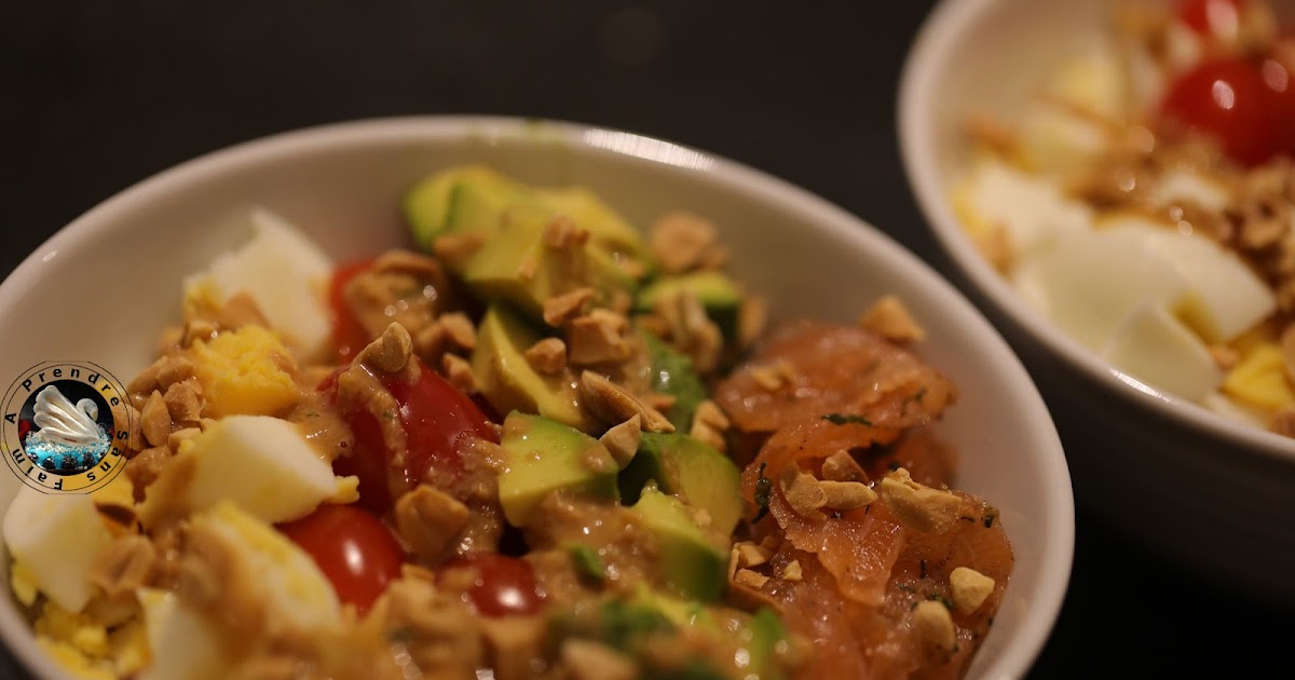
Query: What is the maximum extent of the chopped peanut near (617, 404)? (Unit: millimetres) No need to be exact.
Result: The length of the chopped peanut near (617, 404) is about 17 millimetres.
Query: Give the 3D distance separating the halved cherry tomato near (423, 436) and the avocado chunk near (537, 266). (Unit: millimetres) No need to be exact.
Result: The Euclidean distance from the halved cherry tomato near (423, 436) to the avocado chunk near (537, 266) measures 41 millimetres.
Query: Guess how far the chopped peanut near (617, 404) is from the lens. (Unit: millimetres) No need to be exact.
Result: The z-distance from the camera to the chopped peanut near (617, 404) is 260 millimetres.
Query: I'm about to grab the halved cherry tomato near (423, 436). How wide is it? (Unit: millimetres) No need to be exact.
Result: To fit around the halved cherry tomato near (423, 436), the fingers should spread 23 millimetres.
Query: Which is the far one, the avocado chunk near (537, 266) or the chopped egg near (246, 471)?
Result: Depth comparison of the avocado chunk near (537, 266) and the chopped egg near (246, 471): the farther is the avocado chunk.
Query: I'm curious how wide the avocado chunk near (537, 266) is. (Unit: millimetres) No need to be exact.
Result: The physical width of the avocado chunk near (537, 266) comes out to 18 millimetres.
